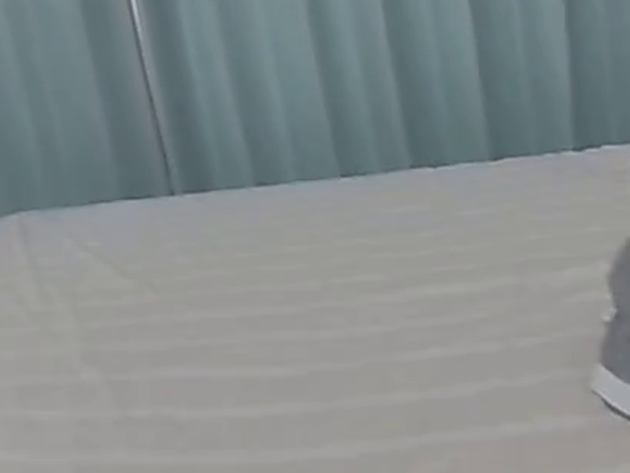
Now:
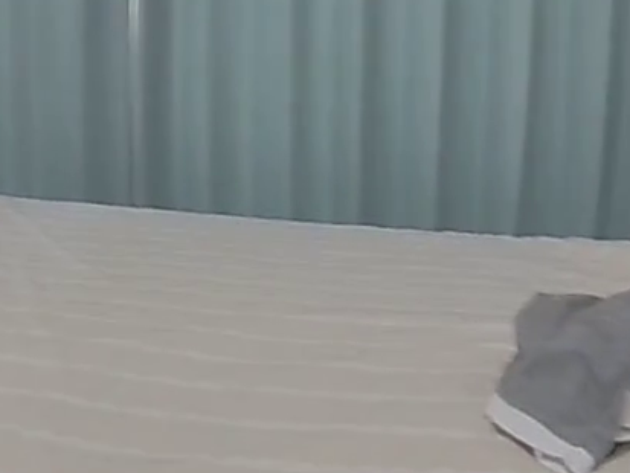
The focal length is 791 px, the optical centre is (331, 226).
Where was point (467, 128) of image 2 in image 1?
[505, 44]
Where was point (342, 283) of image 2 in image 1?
[405, 245]
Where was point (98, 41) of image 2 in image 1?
[103, 31]
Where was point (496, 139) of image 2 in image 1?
[537, 49]
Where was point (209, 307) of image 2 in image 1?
[268, 305]
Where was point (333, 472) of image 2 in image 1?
out of view
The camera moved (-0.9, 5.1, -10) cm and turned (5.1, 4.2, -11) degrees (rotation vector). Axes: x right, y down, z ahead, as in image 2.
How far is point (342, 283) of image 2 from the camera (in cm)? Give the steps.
In image 1: (405, 245)
Lens distortion: small
Without the rotation = (405, 245) rotated by (-5.1, -4.2, 11) degrees = (336, 323)
Disparity in y = 323 − 283 = 40 px
Pixels from centre = 323 − 226 = 97 px
Depth = (focal length × move down − pixels from centre × move ahead) / disparity = (791 × 5.1 − 97 × (-10)) / 40 = (4034.1 − (-970)) / 40 = 5004.1 / 40 = 125.1 cm
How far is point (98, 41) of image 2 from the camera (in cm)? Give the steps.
In image 1: (103, 31)
Lens distortion: too large to triangulate
Estimated depth ≈ 199.4 cm
